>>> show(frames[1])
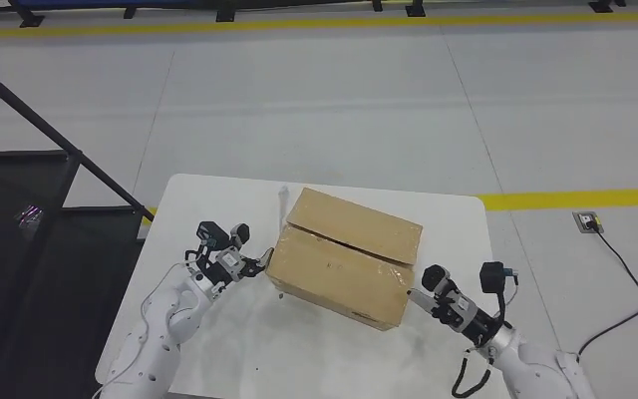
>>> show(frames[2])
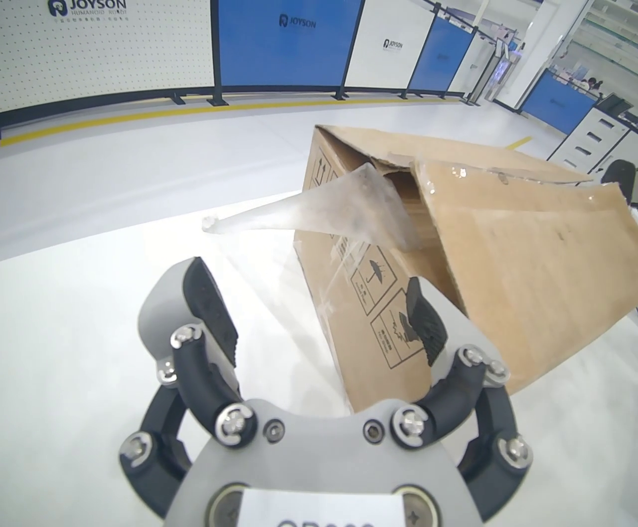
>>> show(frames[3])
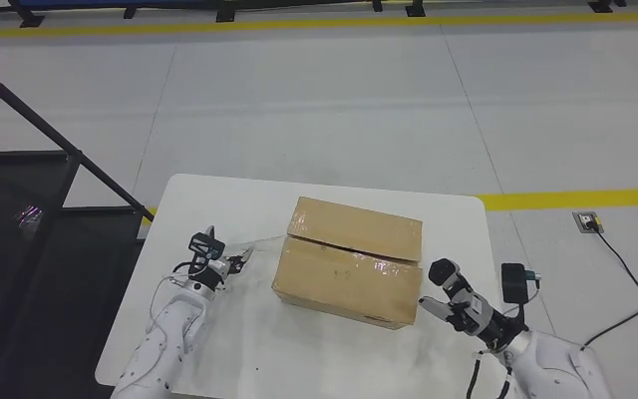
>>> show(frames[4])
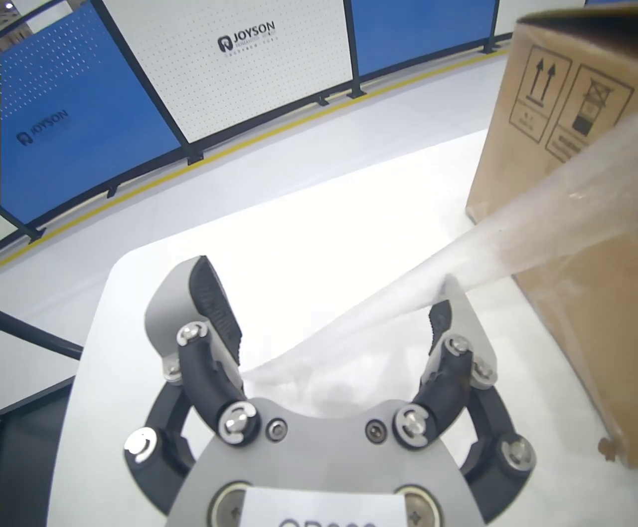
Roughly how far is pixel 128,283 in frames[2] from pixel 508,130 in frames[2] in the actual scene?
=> Approximately 509 centimeters.
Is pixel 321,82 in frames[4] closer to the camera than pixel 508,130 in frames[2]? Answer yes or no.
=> Yes.
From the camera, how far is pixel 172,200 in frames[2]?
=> Approximately 117 centimeters.
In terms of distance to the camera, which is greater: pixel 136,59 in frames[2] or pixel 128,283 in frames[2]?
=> Pixel 136,59 in frames[2].
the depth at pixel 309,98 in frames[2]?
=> Approximately 246 centimeters.
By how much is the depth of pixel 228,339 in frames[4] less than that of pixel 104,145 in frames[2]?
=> 120 centimeters.
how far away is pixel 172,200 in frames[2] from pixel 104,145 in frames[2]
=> Approximately 66 centimeters.
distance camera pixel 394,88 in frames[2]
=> Approximately 308 centimeters.
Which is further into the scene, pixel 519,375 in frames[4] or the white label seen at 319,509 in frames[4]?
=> Pixel 519,375 in frames[4].
